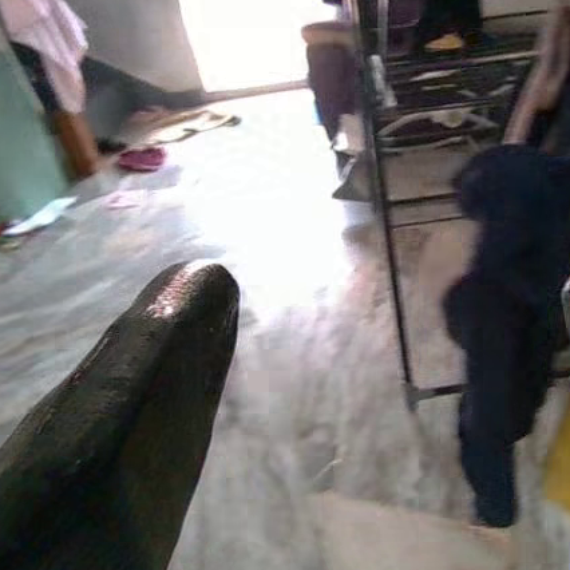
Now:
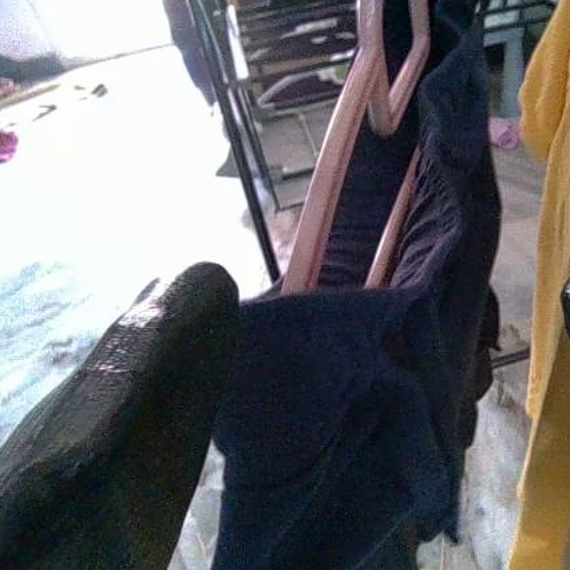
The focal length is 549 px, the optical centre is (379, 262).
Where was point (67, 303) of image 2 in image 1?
hidden
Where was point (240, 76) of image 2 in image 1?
[390, 104]
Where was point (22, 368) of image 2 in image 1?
hidden
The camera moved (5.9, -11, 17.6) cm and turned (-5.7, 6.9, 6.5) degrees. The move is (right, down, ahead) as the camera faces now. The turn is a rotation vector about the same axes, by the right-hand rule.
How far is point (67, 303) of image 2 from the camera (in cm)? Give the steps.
Same point in image 1: hidden, so can't triangulate
Estimated depth: about 124.5 cm
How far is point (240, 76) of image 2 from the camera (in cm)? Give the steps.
Same point in image 1: (390, 104)
Lens distortion: small
Corrected for the turn = (390, 104) rotated by (5.7, -6.9, -6.5) degrees = (301, 45)
Disparity in x = 301 - 240 = 61 px
Pixels from centre = 301 - 379 = -78 px
Depth = (focal length * move right - pixels from centre * move ahead) / disparity = (549 * 5.9 - (-78) * 17.6) / 61 = (3239.1 - (-1372.8)) / 61 = 4611.9 / 61 = 75.6 cm
